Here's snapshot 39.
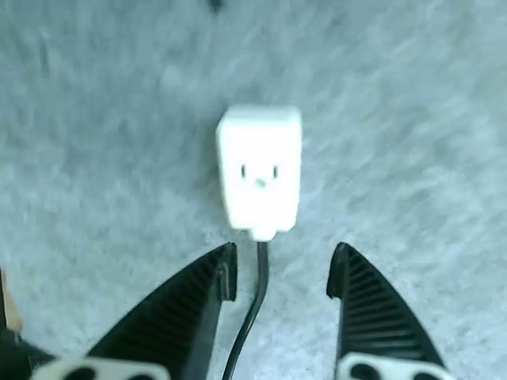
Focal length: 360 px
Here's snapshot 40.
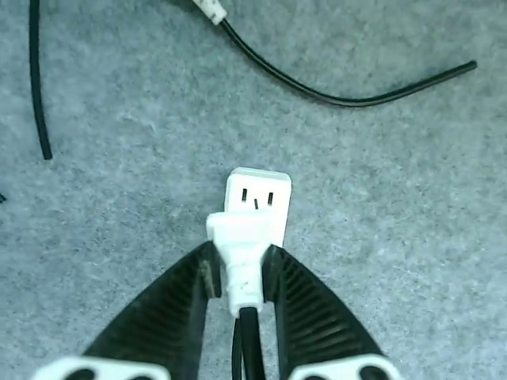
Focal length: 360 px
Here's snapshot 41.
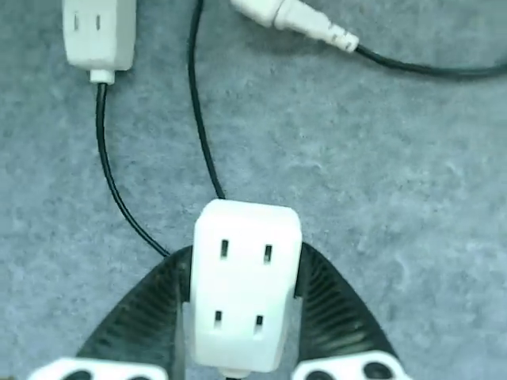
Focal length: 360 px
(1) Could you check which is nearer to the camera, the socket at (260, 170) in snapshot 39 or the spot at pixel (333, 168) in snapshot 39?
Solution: socket at (260, 170) in snapshot 39
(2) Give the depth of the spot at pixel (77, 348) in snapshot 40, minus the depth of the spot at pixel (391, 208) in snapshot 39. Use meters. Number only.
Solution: 0.044
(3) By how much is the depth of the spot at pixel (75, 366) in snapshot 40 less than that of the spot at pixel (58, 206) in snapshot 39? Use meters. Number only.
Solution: 0.094
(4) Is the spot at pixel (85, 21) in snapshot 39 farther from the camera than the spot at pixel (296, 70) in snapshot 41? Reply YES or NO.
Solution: NO
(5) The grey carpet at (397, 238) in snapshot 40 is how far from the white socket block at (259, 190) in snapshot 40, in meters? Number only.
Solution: 0.082
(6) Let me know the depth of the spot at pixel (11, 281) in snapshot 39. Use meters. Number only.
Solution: 0.195
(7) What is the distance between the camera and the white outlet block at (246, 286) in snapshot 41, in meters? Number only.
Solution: 0.117
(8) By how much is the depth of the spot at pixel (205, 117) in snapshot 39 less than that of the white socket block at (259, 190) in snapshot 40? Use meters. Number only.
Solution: 0.022
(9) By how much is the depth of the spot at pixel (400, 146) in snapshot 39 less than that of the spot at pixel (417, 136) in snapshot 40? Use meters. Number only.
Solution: 0.031
